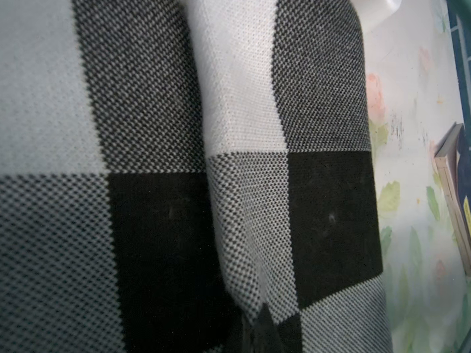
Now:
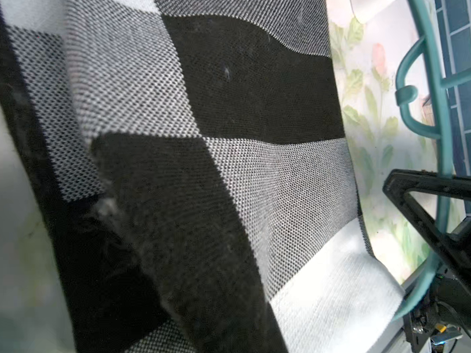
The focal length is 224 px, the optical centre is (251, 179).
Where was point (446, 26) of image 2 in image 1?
[463, 48]
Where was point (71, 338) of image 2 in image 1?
out of view
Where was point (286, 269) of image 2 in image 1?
out of view
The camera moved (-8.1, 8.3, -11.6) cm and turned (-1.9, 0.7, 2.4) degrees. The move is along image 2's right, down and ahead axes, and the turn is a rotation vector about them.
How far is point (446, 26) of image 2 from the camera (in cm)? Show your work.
Match in image 1: (463, 48)
Lens distortion: small, but non-square pixels can throw off triangulation
Depth by eye ≈ 55.4 cm
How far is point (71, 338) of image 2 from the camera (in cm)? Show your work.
Match in image 1: out of view, so can't triangulate
Depth by eye ≈ 10.6 cm
